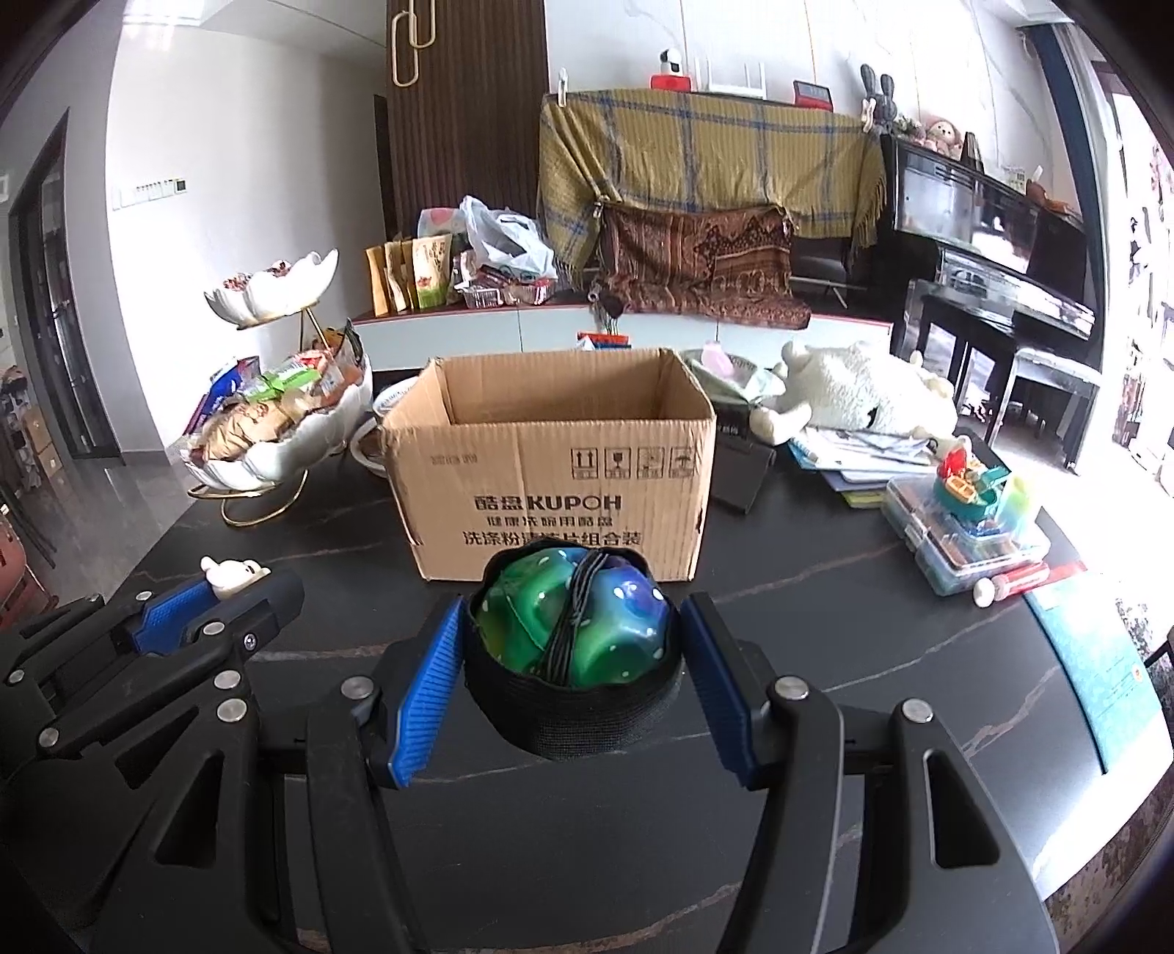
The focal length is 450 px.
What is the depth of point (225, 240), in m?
1.654
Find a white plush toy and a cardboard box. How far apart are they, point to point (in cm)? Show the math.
White plush toy: at (850, 389), depth ~ 45.8 cm
Cardboard box: at (593, 448), depth ~ 28.8 cm
Offset in the image plane ~ 32.8 cm
Depth offset = 45.8 - 28.8 = 17.0 cm
Distance = sqrt(offset in the image plane**2 + depth offset**2) = sqrt(32.8**2 + 17.0**2) = 36.9 cm
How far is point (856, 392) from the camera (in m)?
0.457
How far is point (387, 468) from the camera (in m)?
0.306
